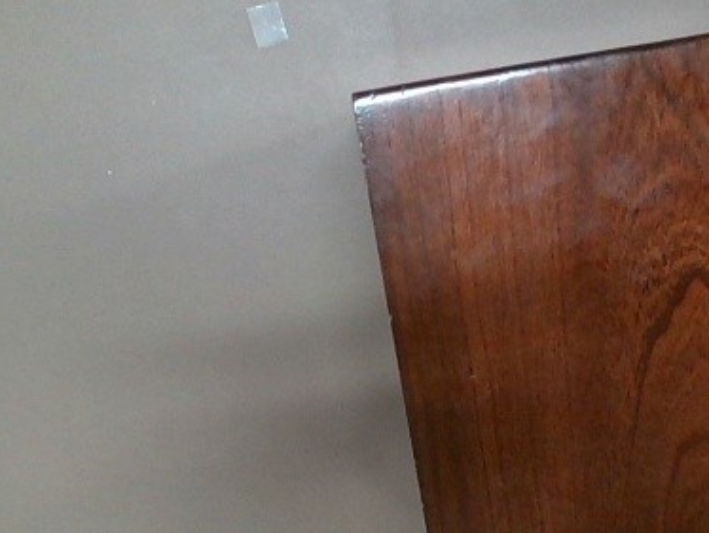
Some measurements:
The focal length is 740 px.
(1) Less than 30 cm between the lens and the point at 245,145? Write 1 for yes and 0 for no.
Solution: 0
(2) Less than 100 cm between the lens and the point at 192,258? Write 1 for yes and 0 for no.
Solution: 1
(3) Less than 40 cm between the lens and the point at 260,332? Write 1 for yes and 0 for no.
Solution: 0
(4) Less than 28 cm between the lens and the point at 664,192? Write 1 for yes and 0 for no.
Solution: 0
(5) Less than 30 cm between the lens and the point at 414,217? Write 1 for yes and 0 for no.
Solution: 0
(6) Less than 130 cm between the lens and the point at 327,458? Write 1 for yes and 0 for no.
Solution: 1
